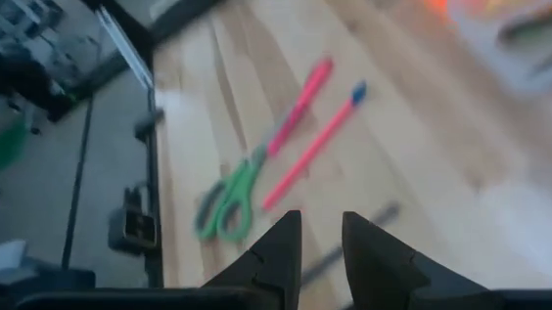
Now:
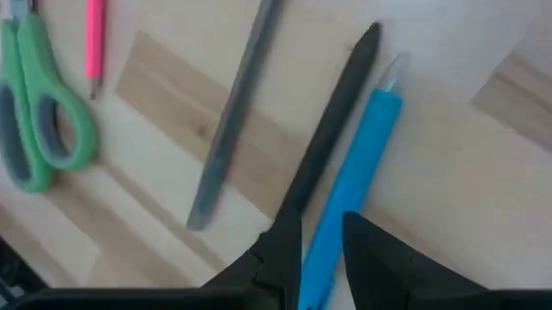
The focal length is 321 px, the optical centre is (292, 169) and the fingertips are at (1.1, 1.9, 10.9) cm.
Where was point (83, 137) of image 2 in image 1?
[240, 229]
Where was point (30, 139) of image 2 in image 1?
[216, 213]
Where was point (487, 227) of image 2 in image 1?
out of view
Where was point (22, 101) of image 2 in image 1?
[225, 195]
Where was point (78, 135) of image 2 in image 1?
[238, 226]
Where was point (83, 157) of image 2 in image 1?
[233, 238]
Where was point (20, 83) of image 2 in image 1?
[230, 187]
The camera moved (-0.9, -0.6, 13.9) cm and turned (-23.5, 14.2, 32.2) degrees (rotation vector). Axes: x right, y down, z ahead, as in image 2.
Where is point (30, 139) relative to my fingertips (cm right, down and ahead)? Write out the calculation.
In image 1: (216, 213)
Lens distortion: small
Corrected for the turn = (216, 213) rotated by (23.5, -14.2, -32.2) degrees = (130, 145)
Disparity in x = 130 - 30 = 100 px
Pixels from centre = 130 - 292 = -162 px
Depth = (focal length * move right - pixels from centre * move ahead) / disparity = (321 * (-0.9) - (-162) * 13.9) / 100 = (-288.9 - (-2251.8)) / 100 = 1962.9 / 100 = 19.6 cm
Right of the camera ~ -16.2 cm
Down from the camera ~ -1.9 cm
Offset = (right, down, depth) - fingertips = (-16.2, -1.9, 19.6) - (1.1, 1.9, 10.9) = (-17.3, -3.8, 8.7) cm
Between the fingers? no
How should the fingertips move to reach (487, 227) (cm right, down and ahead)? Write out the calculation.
In image 1: out of view, so can't triangulate
Estimated depth ~ 12.7 cm
Right of the camera = (x - centre x) * depth / focal length = (487 - 292) * 12.7 / 321 = 7.7 cm
Down from the camera = (y - centre y) * depth / focal length = (227 - 169) * 12.7 / 321 = 2.3 cm
Offset = (right, down, depth) - fingertips = (7.7, 2.3, 12.7) - (1.1, 1.9, 10.9) = (6.6, 0.4, 1.8) cm
Between the fingers? no
